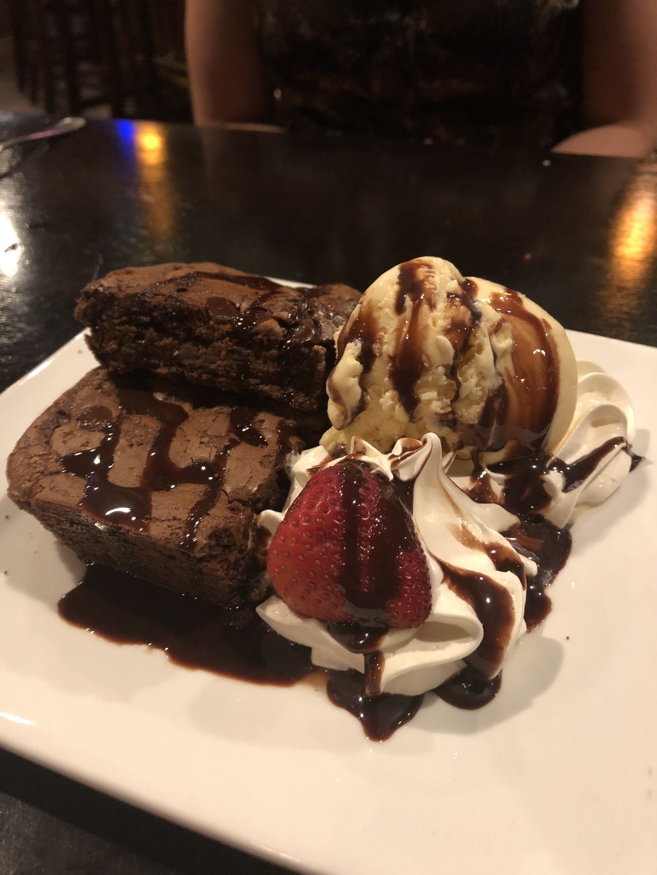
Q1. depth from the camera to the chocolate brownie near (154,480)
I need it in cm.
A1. 17.5

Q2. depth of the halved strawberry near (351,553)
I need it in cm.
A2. 14.8

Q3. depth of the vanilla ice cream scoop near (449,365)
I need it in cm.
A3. 17.2

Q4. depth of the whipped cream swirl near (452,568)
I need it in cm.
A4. 16.3

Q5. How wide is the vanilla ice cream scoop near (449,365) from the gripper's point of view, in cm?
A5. 6.1

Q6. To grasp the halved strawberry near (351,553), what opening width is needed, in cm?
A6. 3.7

